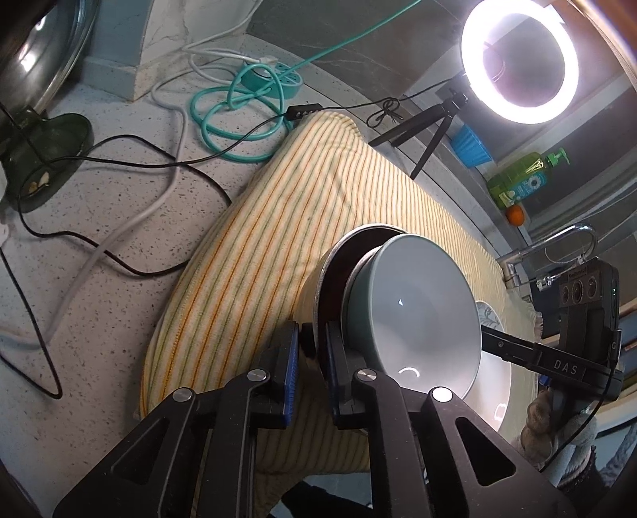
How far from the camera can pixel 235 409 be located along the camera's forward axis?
0.061m

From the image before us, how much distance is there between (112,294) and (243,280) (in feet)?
0.360

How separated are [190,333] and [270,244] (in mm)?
94

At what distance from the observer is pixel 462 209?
560mm

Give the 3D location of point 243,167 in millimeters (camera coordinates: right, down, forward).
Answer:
(-78, -108, 249)

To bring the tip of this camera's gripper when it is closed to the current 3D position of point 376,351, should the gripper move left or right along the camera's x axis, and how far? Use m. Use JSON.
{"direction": "right", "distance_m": 0.027}

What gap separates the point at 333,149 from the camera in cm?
28.6

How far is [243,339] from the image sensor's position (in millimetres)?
158

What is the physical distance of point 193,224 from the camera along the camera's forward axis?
19.7 cm

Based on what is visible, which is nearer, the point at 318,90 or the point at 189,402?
the point at 189,402

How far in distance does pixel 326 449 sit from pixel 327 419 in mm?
27

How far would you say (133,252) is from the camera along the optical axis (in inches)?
6.33

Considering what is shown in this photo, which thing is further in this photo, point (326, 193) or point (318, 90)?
point (318, 90)

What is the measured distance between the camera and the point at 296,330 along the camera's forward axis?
4.46 inches

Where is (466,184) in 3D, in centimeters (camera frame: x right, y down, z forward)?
(38.1, -20.2, 50.4)

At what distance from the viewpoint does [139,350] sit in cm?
13.9

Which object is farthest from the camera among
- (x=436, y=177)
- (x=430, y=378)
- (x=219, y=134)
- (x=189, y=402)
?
(x=436, y=177)

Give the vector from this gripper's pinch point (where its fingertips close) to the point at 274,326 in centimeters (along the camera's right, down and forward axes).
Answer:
(-2.9, 1.0, 4.3)

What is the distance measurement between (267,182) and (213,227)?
65mm

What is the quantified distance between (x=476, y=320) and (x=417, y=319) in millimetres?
49

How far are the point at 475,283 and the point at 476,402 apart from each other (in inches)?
8.28

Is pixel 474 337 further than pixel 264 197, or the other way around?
pixel 264 197

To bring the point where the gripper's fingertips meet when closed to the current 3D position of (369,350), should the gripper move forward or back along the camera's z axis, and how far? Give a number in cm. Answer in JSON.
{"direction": "back", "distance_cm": 3.0}

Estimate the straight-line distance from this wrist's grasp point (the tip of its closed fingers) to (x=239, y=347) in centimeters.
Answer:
6.0

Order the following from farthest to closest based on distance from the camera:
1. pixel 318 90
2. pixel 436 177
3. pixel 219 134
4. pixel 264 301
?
pixel 436 177
pixel 318 90
pixel 219 134
pixel 264 301

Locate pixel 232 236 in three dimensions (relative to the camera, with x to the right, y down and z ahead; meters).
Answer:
(-0.062, -0.022, 0.178)

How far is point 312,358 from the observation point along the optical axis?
0.116 meters
